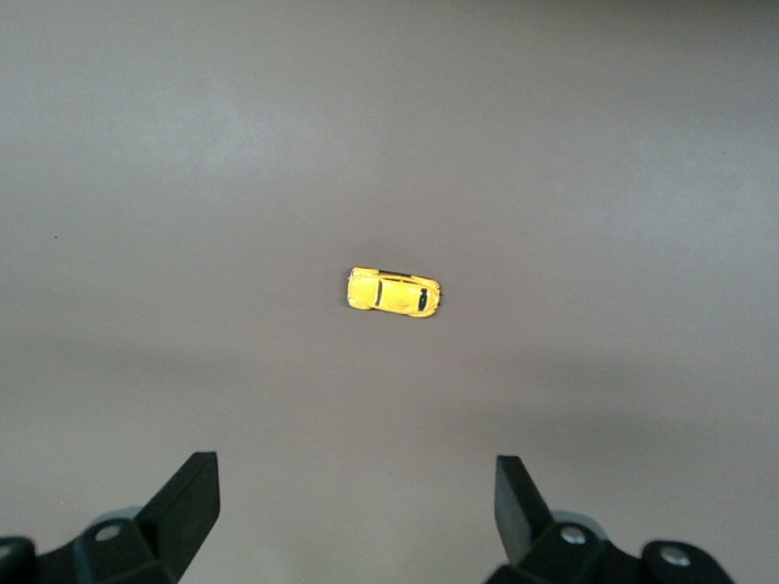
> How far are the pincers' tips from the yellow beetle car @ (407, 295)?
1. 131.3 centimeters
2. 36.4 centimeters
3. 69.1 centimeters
2
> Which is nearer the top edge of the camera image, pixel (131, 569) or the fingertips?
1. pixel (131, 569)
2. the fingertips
2
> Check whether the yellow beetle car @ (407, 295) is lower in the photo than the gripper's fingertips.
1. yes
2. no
2
